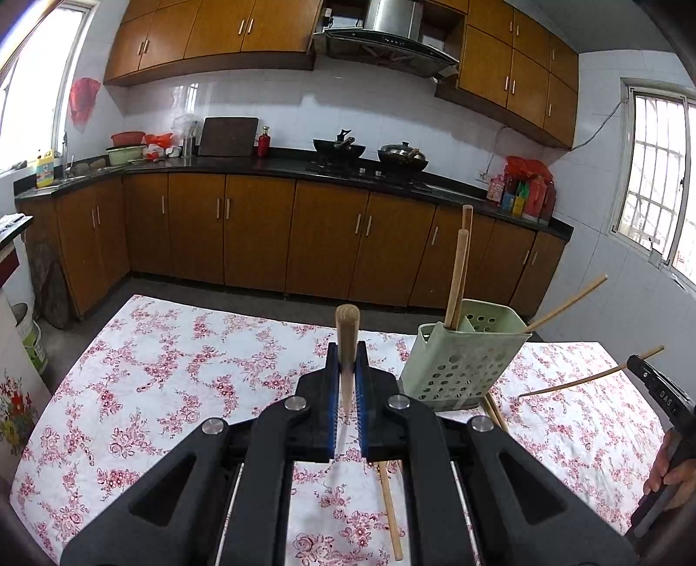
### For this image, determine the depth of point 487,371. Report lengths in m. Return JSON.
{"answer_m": 0.290}

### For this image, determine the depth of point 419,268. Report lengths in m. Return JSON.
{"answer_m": 1.554}

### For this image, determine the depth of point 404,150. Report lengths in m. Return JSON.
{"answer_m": 1.421}

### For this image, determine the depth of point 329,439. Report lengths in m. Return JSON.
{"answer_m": 0.067}

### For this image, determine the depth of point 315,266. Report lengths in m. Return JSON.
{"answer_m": 1.507}

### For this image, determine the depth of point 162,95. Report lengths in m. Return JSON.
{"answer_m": 1.349}

